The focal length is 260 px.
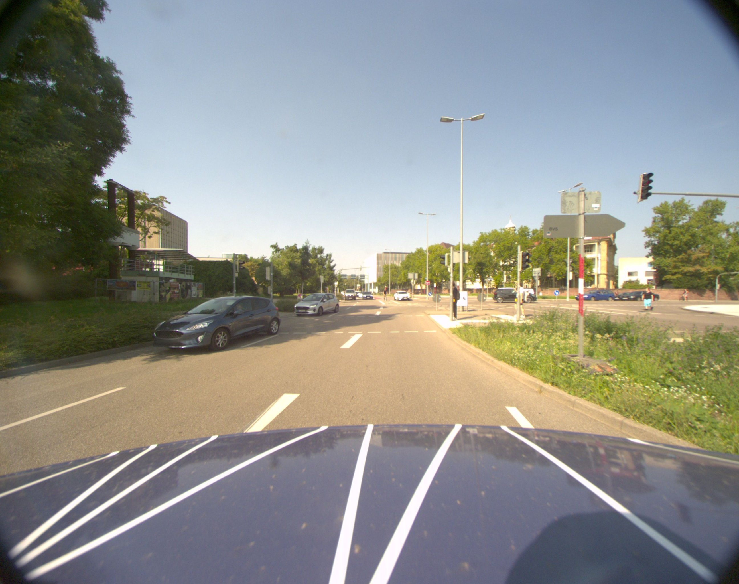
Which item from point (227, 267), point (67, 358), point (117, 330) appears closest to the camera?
point (67, 358)

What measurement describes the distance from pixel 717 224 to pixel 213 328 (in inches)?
4097

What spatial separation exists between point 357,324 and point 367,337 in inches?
152

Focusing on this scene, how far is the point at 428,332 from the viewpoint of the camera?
391 inches

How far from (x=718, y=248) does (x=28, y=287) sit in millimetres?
100872

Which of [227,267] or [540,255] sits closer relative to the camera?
[227,267]

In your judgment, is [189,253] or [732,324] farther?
[189,253]

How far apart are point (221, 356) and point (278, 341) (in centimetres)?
207

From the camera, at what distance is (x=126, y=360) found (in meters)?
6.72

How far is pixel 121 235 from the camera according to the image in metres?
13.2

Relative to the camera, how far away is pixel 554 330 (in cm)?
676

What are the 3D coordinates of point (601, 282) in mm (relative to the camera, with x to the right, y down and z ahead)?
(60252, -3249, 67893)

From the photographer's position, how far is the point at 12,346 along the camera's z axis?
18.4 feet

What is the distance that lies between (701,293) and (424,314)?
74.3 meters

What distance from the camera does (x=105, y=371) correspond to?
5.82 m

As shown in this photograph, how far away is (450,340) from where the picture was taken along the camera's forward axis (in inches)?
320

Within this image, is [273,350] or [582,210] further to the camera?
[273,350]

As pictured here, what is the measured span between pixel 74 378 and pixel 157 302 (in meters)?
16.1

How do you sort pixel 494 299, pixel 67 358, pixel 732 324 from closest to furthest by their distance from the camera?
pixel 67 358 → pixel 732 324 → pixel 494 299

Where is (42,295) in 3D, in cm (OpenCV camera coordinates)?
(-2505, 3, 1979)

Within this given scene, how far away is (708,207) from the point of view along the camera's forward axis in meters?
64.2

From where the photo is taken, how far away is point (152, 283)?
19.3 m

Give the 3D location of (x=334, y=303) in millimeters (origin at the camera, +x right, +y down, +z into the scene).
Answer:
(-2628, 631, 18493)
